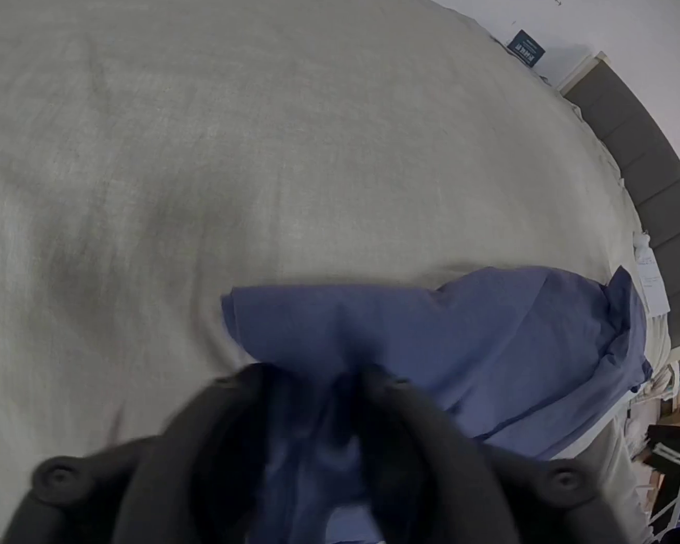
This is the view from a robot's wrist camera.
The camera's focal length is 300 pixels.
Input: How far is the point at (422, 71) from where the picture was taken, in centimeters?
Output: 30.0cm.
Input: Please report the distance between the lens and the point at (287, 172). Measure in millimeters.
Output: 150mm.
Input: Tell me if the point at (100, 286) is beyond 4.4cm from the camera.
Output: Yes.
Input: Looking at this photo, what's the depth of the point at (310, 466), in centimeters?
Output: 11.1cm.
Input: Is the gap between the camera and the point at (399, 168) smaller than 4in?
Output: No.
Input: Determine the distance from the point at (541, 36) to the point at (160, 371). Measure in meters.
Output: 1.512m.
